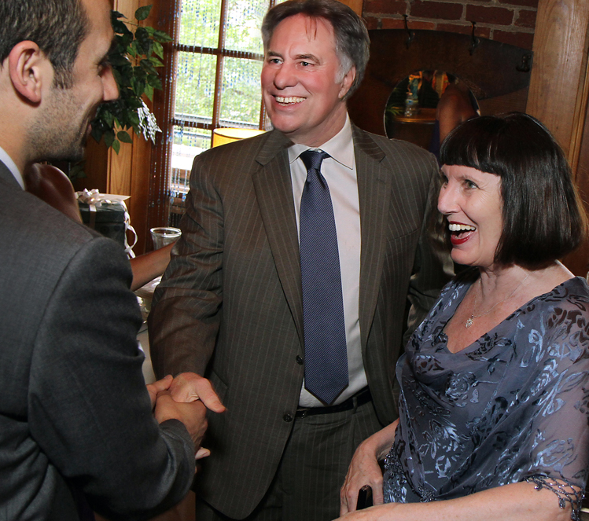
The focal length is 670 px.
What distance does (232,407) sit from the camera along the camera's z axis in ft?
6.03

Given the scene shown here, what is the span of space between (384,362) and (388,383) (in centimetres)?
6

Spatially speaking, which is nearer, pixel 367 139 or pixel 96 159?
pixel 367 139

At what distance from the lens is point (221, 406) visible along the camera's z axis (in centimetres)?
139

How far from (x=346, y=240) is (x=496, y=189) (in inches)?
20.9

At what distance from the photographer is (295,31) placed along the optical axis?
2.01 metres

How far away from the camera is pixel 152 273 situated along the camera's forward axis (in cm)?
247

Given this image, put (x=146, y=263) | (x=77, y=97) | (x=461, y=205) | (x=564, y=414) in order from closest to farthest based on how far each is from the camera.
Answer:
(x=77, y=97)
(x=564, y=414)
(x=461, y=205)
(x=146, y=263)

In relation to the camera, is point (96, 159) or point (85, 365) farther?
point (96, 159)

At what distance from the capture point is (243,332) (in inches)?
71.9

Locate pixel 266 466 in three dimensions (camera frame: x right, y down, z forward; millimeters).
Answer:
(-74, 554, 1801)

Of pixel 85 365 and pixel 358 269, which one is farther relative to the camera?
pixel 358 269

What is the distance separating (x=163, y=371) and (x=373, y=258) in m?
0.65

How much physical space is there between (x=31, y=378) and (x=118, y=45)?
3.01 m

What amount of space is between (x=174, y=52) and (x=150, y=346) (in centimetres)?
385

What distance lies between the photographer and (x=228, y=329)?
185 centimetres

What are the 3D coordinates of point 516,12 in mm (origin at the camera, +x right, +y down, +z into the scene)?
(1088, -1218, 3395)

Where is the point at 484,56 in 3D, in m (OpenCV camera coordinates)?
(0.93, -1.00, 3.38)

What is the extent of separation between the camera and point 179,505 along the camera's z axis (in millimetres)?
2739

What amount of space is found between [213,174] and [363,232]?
460 mm

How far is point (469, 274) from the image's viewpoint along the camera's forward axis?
1760 mm

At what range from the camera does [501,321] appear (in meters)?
1.48

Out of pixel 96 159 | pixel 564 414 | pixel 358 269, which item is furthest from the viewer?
pixel 96 159
